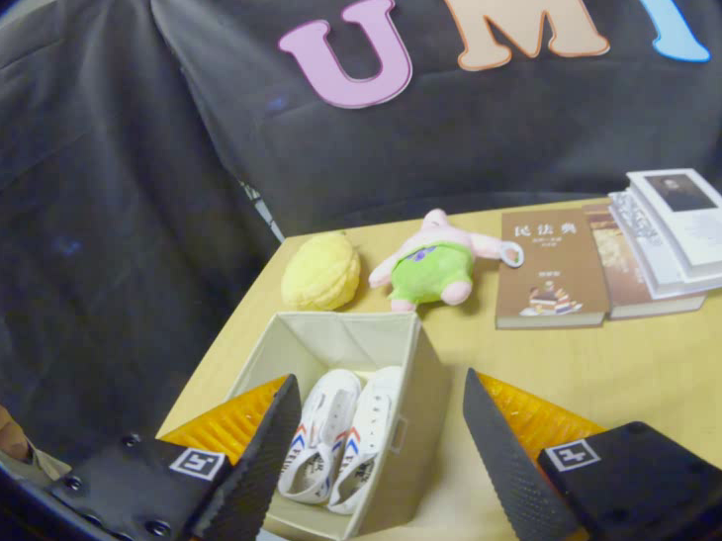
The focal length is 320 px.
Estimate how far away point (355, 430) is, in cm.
33.2
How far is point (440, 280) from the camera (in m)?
0.467
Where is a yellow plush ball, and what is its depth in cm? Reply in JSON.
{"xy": [320, 274], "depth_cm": 57.4}
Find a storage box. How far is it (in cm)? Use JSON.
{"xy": [376, 363], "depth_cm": 41.4}
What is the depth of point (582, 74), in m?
0.498
